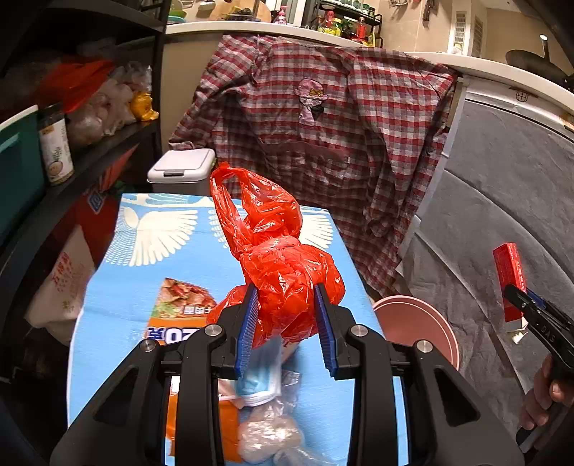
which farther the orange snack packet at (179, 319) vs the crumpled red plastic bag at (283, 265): the orange snack packet
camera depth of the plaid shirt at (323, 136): 622 mm
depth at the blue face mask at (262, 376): 151 mm
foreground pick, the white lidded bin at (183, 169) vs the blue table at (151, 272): the blue table
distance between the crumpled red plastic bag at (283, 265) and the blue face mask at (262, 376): 104 mm
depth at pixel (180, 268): 337 mm
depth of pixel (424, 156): 487 mm
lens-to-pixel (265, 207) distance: 153 mm
